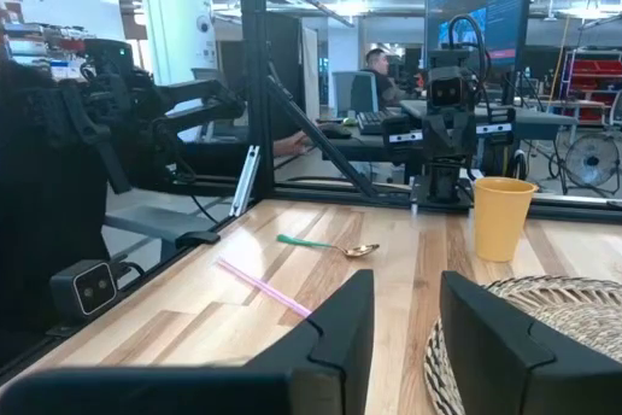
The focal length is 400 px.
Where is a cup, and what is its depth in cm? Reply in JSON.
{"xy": [503, 193], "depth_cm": 50.9}
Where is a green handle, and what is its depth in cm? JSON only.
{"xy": [282, 237], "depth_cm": 60.8}
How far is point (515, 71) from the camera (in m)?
0.940
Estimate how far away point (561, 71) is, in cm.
451.8
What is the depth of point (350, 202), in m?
0.766
